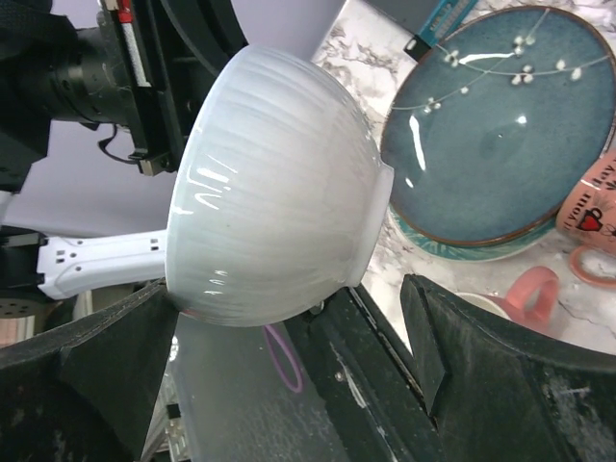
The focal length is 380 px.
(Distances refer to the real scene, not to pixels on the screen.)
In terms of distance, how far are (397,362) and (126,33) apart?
397 mm

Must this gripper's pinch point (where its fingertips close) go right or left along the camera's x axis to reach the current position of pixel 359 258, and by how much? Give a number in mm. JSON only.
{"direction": "right", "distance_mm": 23}

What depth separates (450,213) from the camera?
35.7 cm

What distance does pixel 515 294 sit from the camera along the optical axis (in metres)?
0.259

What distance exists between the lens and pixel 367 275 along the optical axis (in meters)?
0.476

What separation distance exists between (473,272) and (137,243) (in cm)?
37.7

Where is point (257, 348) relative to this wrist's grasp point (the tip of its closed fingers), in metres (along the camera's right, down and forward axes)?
(-0.082, 0.170, 0.470)

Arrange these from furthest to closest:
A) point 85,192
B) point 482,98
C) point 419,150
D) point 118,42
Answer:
1. point 85,192
2. point 419,150
3. point 482,98
4. point 118,42

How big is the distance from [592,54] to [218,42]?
271 mm

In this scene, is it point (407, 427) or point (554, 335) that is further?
point (407, 427)

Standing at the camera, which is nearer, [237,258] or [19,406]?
[19,406]

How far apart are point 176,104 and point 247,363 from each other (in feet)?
1.723

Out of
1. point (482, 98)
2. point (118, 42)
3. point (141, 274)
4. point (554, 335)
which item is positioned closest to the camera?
point (118, 42)

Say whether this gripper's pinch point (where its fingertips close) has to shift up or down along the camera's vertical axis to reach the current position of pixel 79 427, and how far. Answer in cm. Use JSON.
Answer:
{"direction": "down", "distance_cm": 2.2}

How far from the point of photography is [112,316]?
10.1 centimetres

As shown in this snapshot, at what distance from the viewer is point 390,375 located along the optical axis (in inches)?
16.92

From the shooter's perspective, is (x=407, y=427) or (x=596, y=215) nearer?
(x=596, y=215)

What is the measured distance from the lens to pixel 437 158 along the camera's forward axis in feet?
1.255

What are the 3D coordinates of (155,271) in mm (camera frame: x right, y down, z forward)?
(-189, 46, 458)

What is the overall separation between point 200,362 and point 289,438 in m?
0.298

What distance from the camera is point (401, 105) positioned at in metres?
0.409

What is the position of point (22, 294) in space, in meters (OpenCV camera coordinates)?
(-0.316, 0.066, 0.408)

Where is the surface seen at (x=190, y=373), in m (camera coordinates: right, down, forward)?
(-0.253, 0.293, 0.785)

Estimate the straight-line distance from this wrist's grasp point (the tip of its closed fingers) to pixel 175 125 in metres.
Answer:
0.114

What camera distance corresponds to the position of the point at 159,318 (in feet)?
0.399

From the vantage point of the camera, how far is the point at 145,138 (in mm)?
200

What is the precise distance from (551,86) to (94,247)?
48.9cm
